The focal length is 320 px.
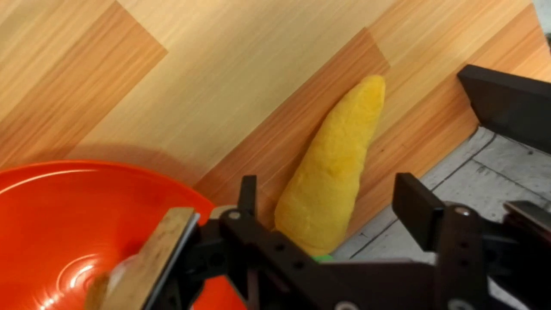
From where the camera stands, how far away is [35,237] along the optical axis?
0.575 ft

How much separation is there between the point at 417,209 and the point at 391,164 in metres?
0.076

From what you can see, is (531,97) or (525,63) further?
(525,63)

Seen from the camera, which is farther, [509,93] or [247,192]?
[509,93]

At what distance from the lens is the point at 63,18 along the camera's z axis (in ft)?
0.461

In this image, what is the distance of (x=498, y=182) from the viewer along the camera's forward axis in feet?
0.626

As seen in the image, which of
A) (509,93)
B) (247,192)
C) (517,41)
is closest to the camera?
(247,192)

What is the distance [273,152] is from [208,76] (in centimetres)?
5.8

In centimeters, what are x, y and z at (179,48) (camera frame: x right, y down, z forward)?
(-4.7, -5.3, 15.5)

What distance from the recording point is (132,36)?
0.489ft

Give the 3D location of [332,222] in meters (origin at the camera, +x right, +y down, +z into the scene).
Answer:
(0.034, 0.040, 0.187)

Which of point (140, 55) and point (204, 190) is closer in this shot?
point (140, 55)

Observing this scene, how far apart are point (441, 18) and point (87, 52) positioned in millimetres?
186

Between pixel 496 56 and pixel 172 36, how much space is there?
0.190 metres

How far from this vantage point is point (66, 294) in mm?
195

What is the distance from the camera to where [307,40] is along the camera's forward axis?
167 mm

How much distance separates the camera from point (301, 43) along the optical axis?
0.549 feet

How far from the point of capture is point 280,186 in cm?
20.1

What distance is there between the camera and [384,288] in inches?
3.30

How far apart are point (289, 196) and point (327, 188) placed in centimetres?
2.5

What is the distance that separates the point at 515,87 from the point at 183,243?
0.174m

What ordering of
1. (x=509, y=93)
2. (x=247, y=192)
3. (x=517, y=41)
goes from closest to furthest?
1. (x=247, y=192)
2. (x=509, y=93)
3. (x=517, y=41)

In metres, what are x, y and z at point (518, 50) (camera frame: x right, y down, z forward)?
(0.150, -0.065, 0.196)
